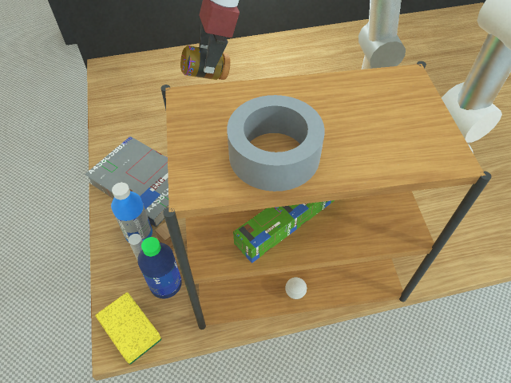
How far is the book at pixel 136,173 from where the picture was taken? About 98.6 cm.
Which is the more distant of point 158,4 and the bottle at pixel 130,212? Point 158,4.
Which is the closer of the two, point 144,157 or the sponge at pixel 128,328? The sponge at pixel 128,328.
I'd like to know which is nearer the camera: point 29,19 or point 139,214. Point 139,214.
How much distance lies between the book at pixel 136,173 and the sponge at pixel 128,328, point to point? About 35.5 cm.
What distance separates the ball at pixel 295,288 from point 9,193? About 159.6 cm.
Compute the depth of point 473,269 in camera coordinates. About 87.8 cm.
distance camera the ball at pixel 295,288 About 79.8 cm.
